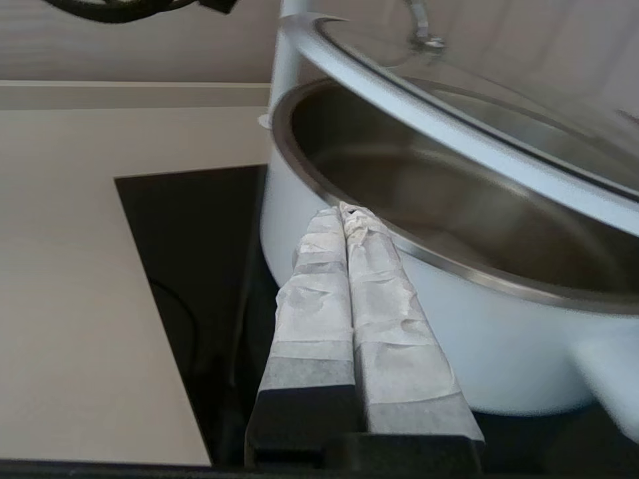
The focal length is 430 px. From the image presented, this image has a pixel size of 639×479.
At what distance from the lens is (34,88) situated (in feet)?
1.536

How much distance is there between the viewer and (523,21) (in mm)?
516

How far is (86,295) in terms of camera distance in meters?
0.277

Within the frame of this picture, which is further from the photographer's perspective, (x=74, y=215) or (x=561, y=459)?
(x=74, y=215)

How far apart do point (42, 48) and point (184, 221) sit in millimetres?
327

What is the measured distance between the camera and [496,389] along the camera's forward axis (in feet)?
0.781

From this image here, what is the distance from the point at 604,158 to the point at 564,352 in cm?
23.3

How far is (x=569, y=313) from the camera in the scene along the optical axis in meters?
0.197

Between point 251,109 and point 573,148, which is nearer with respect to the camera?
point 573,148

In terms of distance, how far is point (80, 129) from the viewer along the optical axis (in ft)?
1.514

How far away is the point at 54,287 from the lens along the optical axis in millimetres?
277

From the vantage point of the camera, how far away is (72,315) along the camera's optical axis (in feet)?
0.860

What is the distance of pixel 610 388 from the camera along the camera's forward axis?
191 mm

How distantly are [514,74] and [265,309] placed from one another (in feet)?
1.445

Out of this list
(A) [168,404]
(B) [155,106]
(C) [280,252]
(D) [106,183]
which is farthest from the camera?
(B) [155,106]

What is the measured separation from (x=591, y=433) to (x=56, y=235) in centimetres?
38.8

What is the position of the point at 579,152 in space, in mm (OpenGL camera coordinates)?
(230, 77, -382)

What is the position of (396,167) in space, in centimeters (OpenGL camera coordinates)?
(7.2, 6.8, -40.5)

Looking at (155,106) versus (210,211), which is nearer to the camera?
(210,211)

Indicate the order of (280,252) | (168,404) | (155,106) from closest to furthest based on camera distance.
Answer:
(168,404) < (280,252) < (155,106)

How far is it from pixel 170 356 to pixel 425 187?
271 mm

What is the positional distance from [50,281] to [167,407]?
13.0 centimetres

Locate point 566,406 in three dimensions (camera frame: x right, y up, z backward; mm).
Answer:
(148, -100, -257)
